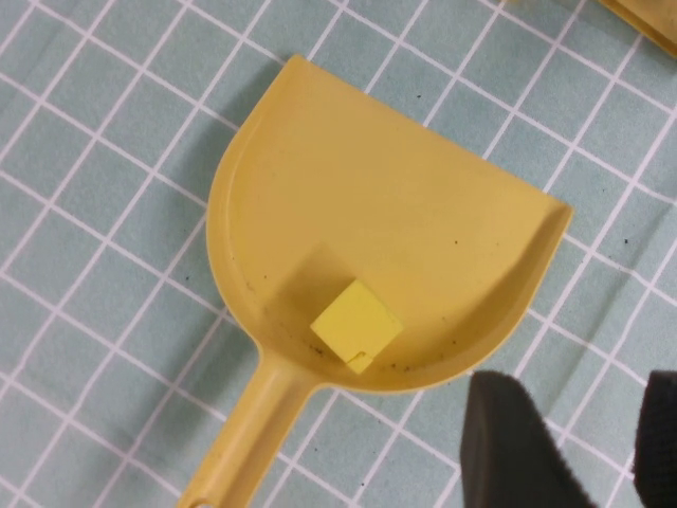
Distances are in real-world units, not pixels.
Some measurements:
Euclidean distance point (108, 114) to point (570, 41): 27.8 cm
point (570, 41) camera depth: 38.4 cm
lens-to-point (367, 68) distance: 38.6 cm
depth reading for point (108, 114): 38.5 cm
